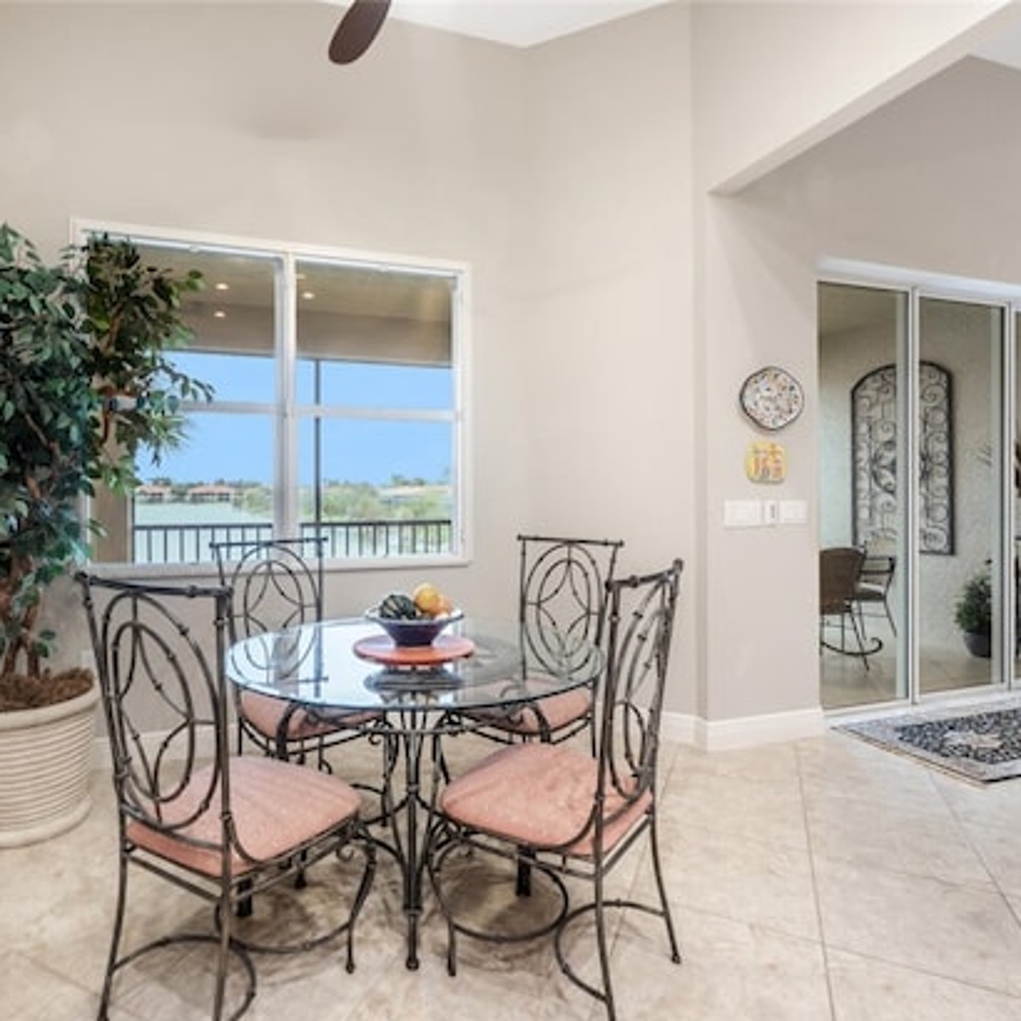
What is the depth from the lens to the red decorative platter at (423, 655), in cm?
199.6
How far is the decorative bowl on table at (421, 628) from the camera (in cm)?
198.8
